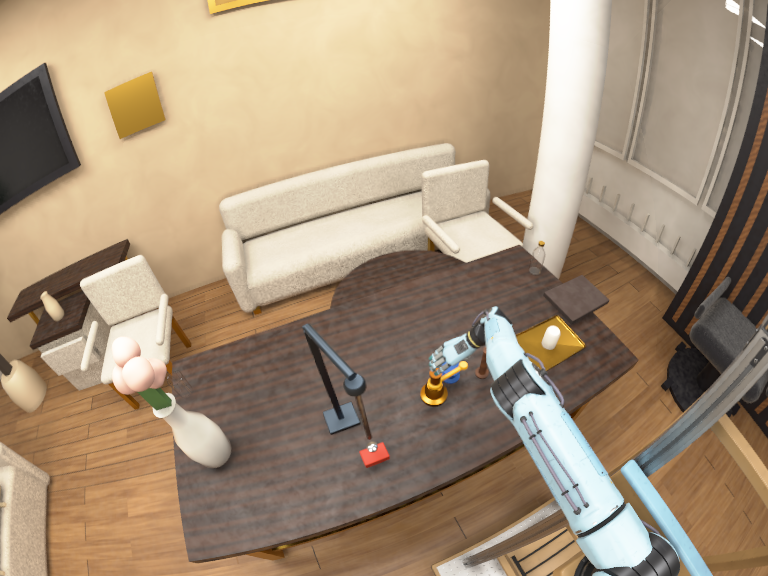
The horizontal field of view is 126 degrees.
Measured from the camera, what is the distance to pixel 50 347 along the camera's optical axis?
183.8 centimetres

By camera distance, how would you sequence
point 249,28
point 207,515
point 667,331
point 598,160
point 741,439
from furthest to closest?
point 598,160 → point 667,331 → point 249,28 → point 207,515 → point 741,439

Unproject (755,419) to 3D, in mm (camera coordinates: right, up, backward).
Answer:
(2875, -1018, -1449)

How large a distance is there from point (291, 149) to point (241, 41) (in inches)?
39.17

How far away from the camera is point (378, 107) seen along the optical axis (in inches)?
106.15

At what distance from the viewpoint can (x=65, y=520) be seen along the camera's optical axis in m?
1.338

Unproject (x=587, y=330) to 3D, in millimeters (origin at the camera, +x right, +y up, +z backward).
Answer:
(955, -199, -1442)

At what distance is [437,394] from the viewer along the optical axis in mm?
1228

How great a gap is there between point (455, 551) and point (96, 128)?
3.617m

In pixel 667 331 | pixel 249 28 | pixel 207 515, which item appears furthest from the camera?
pixel 667 331

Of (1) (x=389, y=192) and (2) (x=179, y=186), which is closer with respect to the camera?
(2) (x=179, y=186)

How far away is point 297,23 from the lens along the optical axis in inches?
78.96

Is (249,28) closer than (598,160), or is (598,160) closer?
(249,28)

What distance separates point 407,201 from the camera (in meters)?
3.144

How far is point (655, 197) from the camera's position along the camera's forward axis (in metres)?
2.453

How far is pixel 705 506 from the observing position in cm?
119.9

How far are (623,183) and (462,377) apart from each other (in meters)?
2.835

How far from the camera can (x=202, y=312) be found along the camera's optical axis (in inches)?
110.78

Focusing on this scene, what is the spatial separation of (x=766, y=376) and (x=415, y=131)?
11.172 feet

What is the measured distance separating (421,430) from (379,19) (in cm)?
281.9

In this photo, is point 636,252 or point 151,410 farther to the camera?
point 636,252

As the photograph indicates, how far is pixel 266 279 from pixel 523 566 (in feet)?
8.118

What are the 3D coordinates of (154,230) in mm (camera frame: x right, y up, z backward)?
(-1981, 496, -2542)
